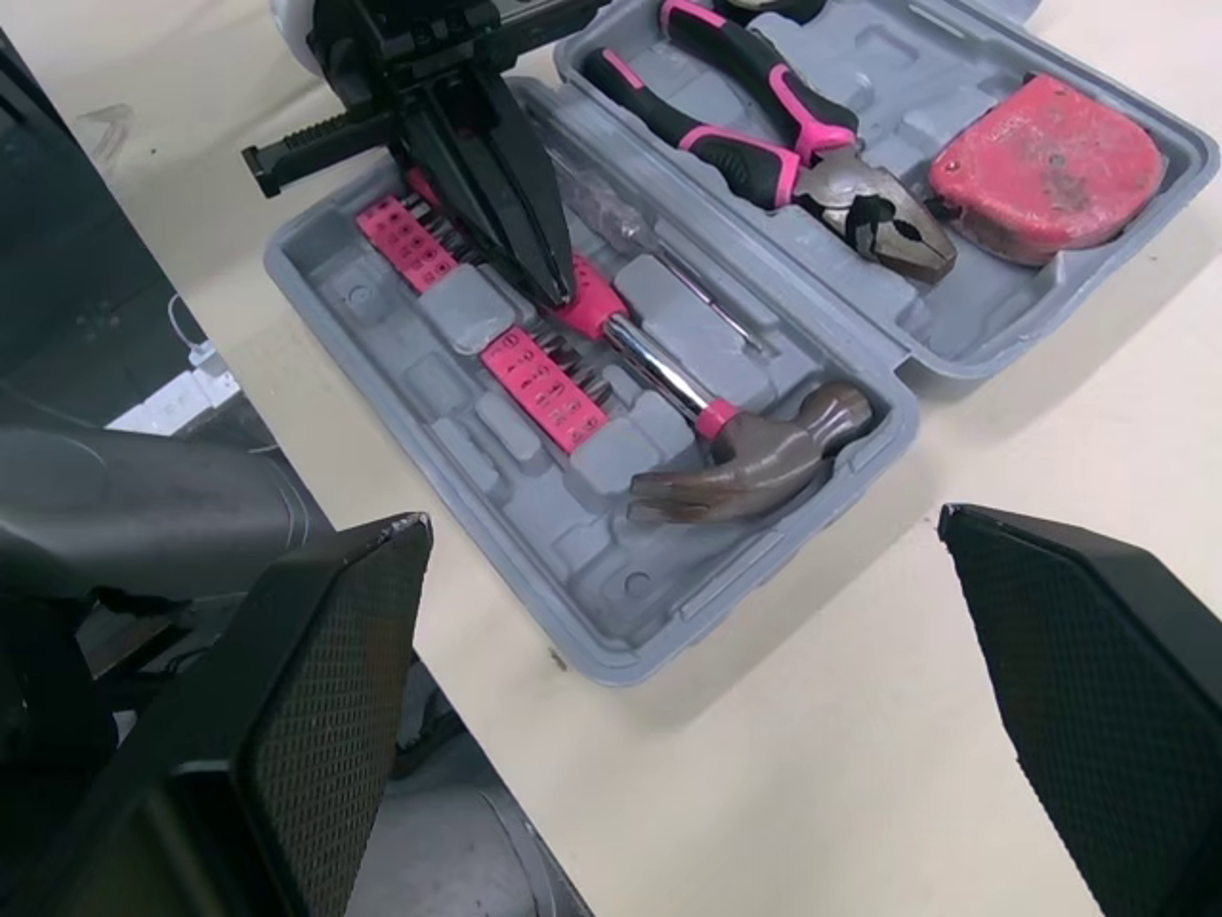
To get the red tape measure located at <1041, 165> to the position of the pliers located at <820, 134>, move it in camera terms 6 cm to the left, 2 cm up and 2 cm forward.
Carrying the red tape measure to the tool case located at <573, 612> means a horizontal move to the left in the frame.
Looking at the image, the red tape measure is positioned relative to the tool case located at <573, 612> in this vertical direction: up.
